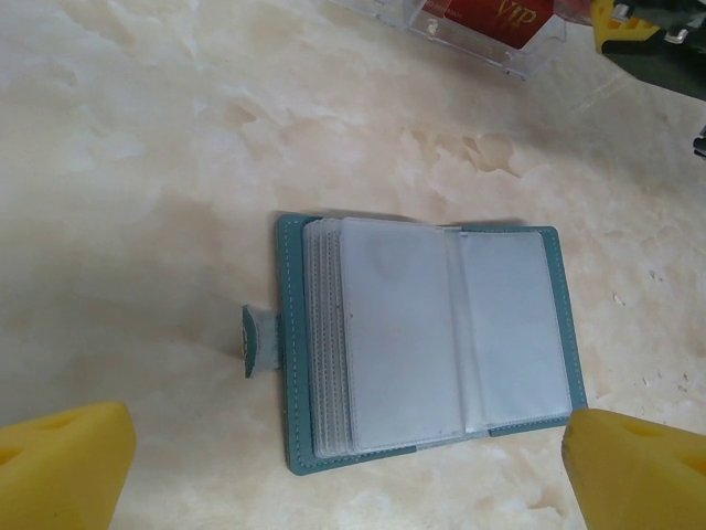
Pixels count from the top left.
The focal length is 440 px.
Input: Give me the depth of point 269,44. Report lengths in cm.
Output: about 20.5 cm
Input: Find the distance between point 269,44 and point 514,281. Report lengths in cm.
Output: about 16.9 cm
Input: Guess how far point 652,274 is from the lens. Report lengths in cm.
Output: about 30.3 cm
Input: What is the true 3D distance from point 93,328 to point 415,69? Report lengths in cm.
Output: about 20.7 cm
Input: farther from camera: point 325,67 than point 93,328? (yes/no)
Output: yes
